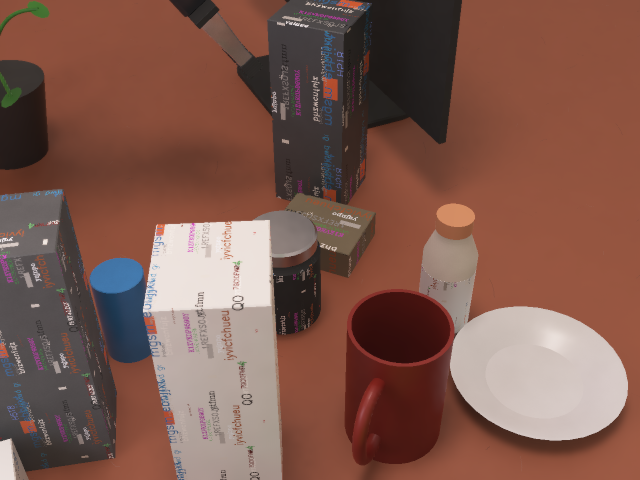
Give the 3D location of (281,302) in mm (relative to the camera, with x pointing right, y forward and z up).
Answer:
(-32, 664, -53)

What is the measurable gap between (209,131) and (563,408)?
1.755 ft

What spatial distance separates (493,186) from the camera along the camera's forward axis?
86.7 cm

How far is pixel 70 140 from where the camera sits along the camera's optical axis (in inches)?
37.08

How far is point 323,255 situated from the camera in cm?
74.7

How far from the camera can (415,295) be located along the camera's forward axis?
0.577 meters

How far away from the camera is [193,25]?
1.186m

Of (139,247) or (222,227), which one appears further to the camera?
(139,247)

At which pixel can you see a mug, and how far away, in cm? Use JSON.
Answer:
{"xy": [396, 385], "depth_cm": 53.6}

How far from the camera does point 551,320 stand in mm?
687

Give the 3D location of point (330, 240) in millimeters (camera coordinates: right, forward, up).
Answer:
(10, 749, 0)

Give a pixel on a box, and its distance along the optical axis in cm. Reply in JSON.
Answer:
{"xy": [320, 97], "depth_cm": 75.0}

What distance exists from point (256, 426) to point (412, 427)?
0.129m

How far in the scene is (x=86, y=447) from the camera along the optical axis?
0.584 meters

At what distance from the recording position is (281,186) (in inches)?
33.03

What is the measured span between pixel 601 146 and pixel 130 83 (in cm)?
60.5

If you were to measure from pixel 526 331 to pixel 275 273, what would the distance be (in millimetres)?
226

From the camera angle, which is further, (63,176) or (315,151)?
(63,176)

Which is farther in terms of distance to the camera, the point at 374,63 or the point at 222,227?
the point at 374,63
